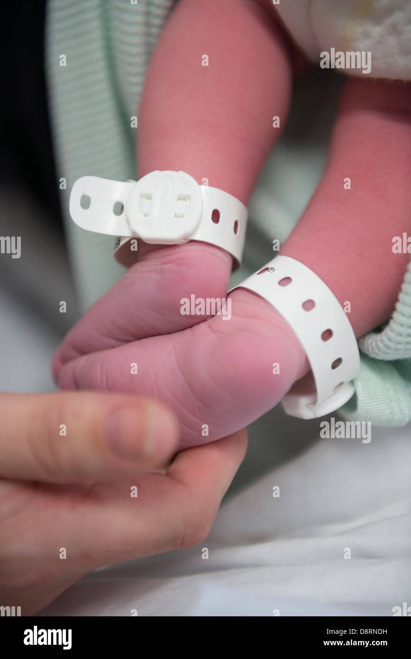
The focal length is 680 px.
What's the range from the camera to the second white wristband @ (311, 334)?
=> Roughly 18.5 centimeters
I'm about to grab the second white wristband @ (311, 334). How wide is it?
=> Roughly 1.5 centimeters
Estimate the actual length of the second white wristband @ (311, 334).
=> Roughly 4.5 centimeters
